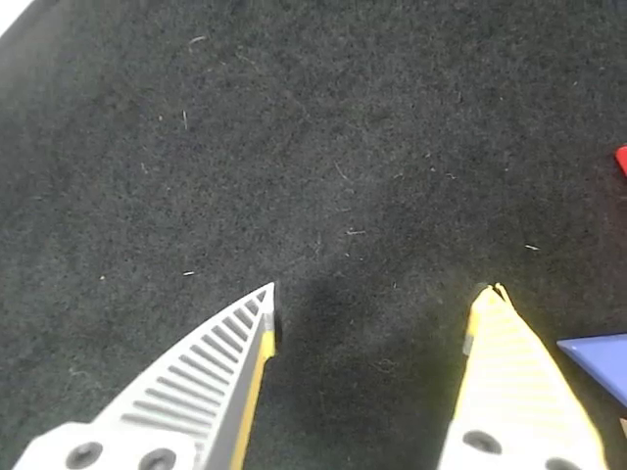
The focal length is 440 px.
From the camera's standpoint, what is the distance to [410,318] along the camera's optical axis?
0.481ft

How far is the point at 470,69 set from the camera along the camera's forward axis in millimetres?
153

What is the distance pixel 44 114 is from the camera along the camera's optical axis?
14.6 centimetres

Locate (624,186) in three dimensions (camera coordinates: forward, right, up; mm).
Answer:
(154, 111, 15)

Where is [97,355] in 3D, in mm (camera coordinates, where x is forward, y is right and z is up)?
(142, -65, -40)

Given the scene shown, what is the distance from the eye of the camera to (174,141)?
0.148 m

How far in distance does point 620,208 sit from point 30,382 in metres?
0.203

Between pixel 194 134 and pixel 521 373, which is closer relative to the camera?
pixel 521 373

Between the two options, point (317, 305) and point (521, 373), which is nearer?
point (521, 373)

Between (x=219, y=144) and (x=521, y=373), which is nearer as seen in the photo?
(x=521, y=373)

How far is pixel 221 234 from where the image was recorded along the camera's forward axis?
0.146 metres

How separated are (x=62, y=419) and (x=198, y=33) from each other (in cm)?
13.2

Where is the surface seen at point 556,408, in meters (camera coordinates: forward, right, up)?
(0.083, 0.047, -0.033)

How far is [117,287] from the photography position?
0.144 meters

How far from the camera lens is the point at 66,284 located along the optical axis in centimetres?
14.3

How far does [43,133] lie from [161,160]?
0.039 meters

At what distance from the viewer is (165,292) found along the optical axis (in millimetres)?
144

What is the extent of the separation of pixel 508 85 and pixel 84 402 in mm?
174

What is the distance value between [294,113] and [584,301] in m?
0.116

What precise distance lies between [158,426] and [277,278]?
0.070m

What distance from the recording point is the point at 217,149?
0.148 meters
